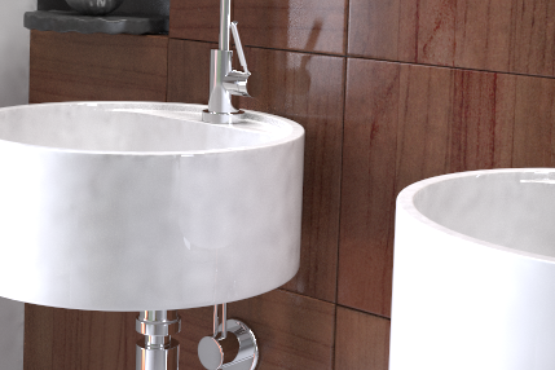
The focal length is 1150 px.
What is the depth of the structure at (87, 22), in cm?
174.1
